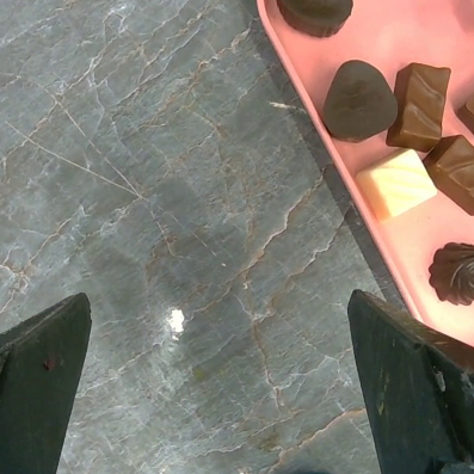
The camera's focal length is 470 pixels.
Query: Relative to my fingertips, how far to the side is the pink tray at pixel (406, 18)? I need it in inches. Roughly is fine. Write numbers in words.
Result: Right three inches.
Query: So if I just push forward from here, do I pass within 2 inches of the chocolate at pixel (420, 84)?
Result: No.
Query: How far to go forward till I'm level with the chocolate at pixel (420, 84)? I need it in inches. Roughly is fine. Write numbers in words.
Result: Four inches.
Query: Question for the scene: gripper goes 10 inches ahead in its facing direction — is the pink tray at pixel (406, 18) still beyond it?
Result: No.
